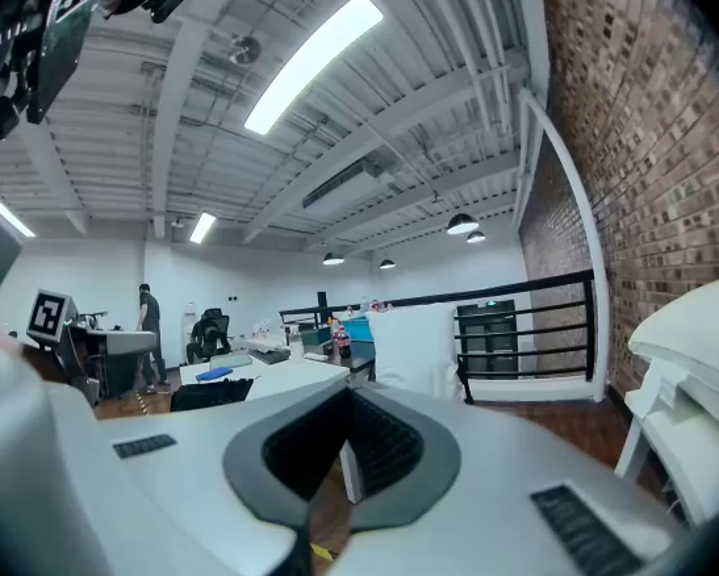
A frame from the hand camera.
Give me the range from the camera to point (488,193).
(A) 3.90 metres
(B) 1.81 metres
A
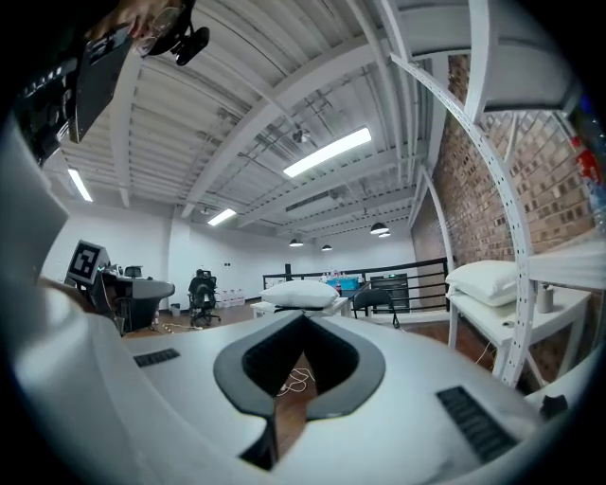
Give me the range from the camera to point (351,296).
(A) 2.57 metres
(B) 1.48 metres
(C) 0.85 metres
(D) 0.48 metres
B
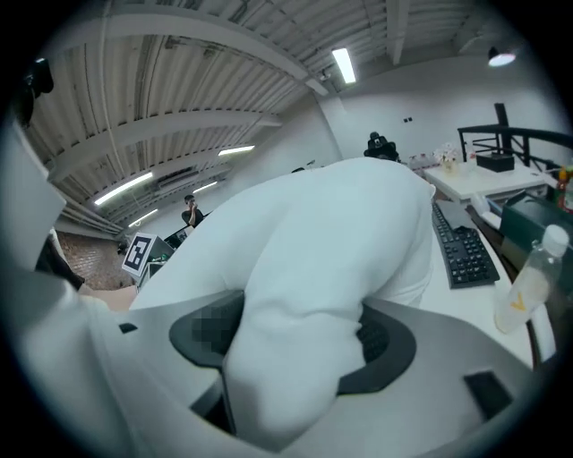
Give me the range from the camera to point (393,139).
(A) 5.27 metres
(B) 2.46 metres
B
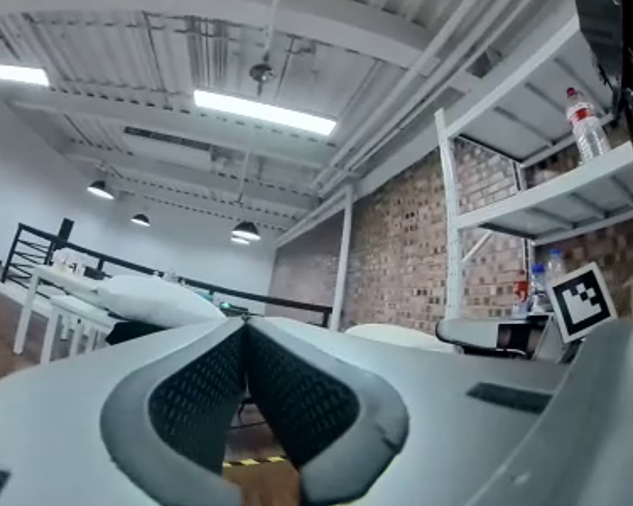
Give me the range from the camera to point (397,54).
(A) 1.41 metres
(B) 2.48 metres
A
